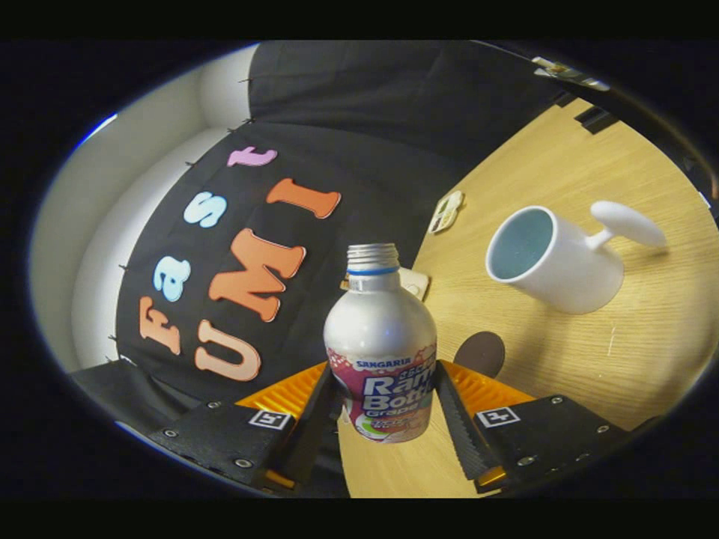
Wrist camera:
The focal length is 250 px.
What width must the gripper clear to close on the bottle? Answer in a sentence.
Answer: The bottle measures 0.054 m across.
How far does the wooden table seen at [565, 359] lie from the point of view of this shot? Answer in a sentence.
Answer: The depth of the wooden table is 0.137 m.
